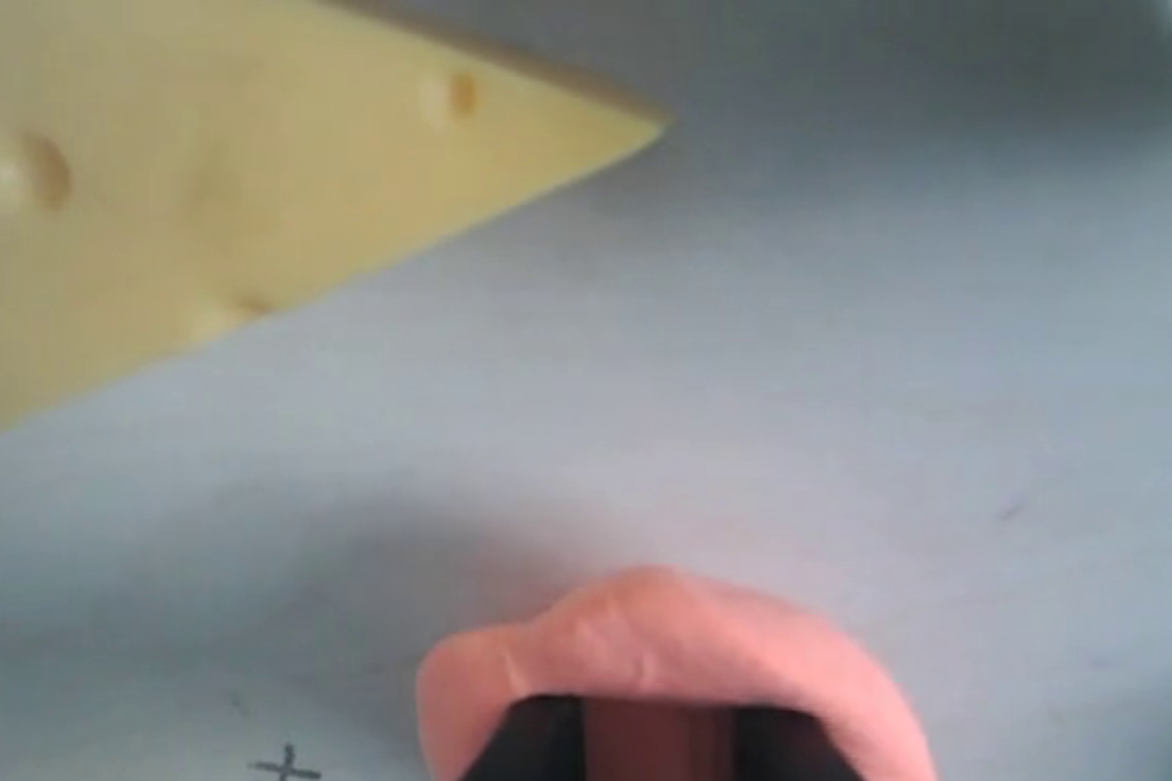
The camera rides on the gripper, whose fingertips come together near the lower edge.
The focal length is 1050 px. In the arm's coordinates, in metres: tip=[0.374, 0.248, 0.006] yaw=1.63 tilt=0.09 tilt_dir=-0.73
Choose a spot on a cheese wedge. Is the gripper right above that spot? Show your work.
Cheese wedge: at (193, 165)
Spot straight below the gripper: (665, 767)
Gap right in the image: about -0.044 m
Gap up in the image: about 0.065 m
Image right, in the arm's axes = (cos(yaw), sin(yaw)) = (cos(1.63), sin(1.63)) = (-0.059, 0.998)
Image up, in the arm's axes = (-sin(yaw), cos(yaw)) = (-0.998, -0.059)
Move = gap right * image right + gap up * image up = -0.044 * (-0.059, 0.998) + 0.065 * (-0.998, -0.059) = (-0.062, -0.048) m
Target = tip + move = (0.374, 0.248) + (-0.062, -0.048) = (0.312, 0.200) m
Distance to move = sqrt((-0.062)^2 + (-0.048)^2) = 0.078 m
Lined up (within 0.02 m)? 0.078 >= 0.02, so no
